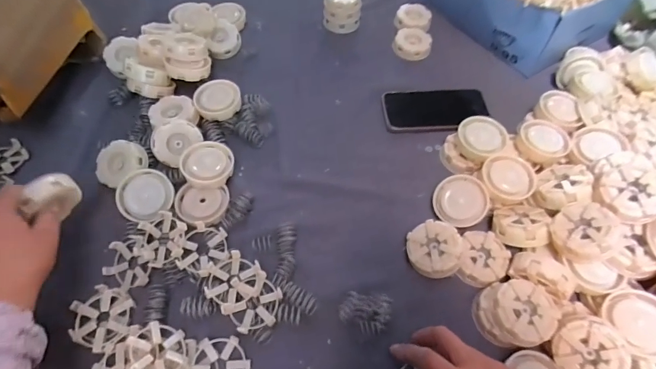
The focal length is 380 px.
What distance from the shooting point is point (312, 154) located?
55.0 cm

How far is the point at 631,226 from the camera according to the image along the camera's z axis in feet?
1.406

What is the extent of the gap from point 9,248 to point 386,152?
1.464 ft

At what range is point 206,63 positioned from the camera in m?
0.595

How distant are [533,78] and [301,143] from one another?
42.7cm

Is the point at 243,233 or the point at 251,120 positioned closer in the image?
the point at 243,233

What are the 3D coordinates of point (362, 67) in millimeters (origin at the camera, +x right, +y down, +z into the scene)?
(60, -203, 652)

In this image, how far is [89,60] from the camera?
63.0 cm

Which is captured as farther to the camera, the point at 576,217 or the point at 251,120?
the point at 251,120

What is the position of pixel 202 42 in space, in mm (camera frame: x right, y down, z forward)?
(-197, -223, 593)

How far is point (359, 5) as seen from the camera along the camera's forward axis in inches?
26.51

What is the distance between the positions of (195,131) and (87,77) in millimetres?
238

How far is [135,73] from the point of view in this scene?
55.5 cm

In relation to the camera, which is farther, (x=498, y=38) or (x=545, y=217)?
(x=498, y=38)

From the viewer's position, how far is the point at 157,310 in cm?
42.1

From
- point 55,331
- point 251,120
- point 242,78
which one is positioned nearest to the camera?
point 55,331

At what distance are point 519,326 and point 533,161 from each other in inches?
9.40

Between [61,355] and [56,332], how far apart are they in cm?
2.5

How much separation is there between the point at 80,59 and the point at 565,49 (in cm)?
82.4

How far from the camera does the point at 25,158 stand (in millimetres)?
528

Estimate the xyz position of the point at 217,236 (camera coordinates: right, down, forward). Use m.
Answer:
(-0.134, 0.063, 0.458)

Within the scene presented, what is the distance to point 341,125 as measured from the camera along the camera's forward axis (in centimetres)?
57.6

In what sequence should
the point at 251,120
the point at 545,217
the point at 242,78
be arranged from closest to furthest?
the point at 545,217 < the point at 251,120 < the point at 242,78
